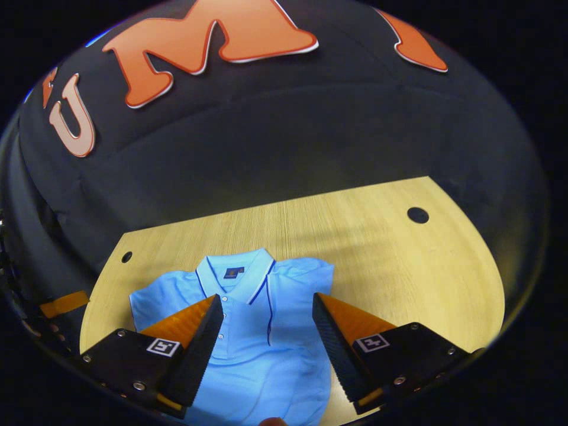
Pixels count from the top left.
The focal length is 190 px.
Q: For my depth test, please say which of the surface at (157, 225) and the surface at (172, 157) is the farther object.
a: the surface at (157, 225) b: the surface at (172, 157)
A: a: the surface at (157, 225)
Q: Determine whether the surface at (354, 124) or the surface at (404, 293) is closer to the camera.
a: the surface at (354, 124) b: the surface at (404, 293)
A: b: the surface at (404, 293)
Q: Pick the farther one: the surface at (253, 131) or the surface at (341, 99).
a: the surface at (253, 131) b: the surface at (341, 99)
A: a: the surface at (253, 131)
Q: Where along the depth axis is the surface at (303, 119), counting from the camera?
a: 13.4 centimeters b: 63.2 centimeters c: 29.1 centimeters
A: c: 29.1 centimeters
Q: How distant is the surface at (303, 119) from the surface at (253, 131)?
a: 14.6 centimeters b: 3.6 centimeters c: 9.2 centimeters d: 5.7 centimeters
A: c: 9.2 centimeters
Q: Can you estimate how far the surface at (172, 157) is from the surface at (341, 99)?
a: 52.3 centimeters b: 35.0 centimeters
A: b: 35.0 centimeters
